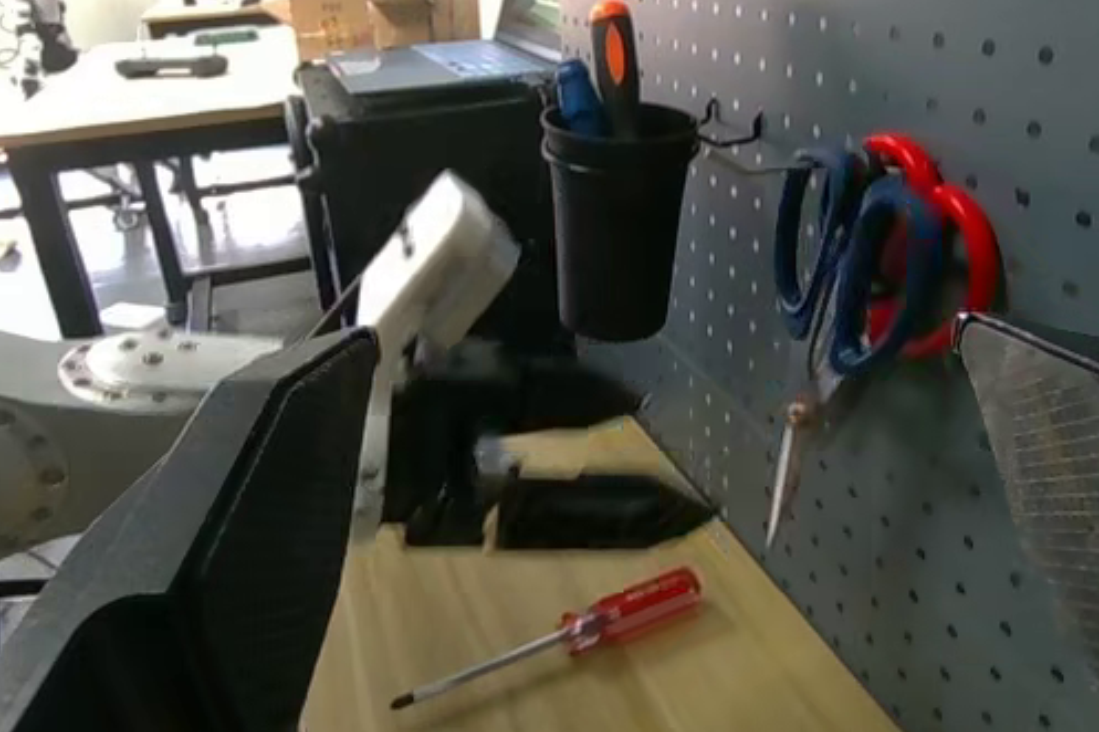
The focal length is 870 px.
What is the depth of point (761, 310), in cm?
46.5
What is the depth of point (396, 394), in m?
0.27
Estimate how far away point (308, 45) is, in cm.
151.4
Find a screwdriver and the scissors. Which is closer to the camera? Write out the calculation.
Screwdriver: pixel (644, 607), depth ≈ 48.1 cm
Scissors: pixel (876, 208), depth ≈ 32.6 cm
Comparison: 32.6 < 48.1
Closer to the camera: scissors
